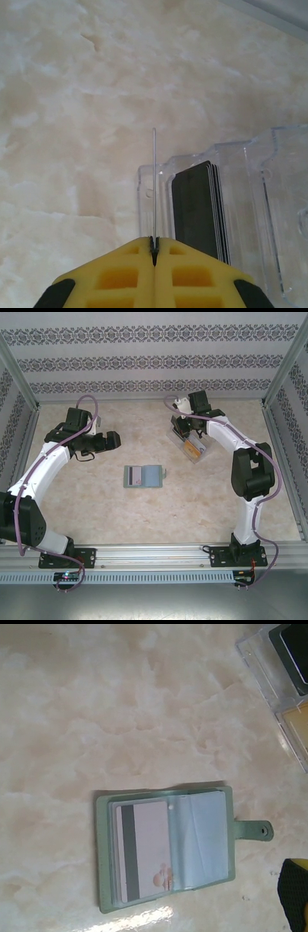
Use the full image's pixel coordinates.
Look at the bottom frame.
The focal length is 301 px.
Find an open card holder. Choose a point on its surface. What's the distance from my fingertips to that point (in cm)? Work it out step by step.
Where the fingertips would meet: at (132, 871), depth: about 9.4 cm
Open card holder: at (207, 840), depth: about 31.1 cm
Forward = object depth - fingertip depth = 31.1 - 9.4 = 21.7 cm
Right of the fingertips: about 8.0 cm
Down from the fingertips: about 4.7 cm
Distance = sqrt(forward^2 + right^2 + down^2) = sqrt(21.7^2 + 8.0^2 + 4.7^2) = 23.6 cm
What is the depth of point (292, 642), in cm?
33.8
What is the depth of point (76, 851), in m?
0.263
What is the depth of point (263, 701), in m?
0.372
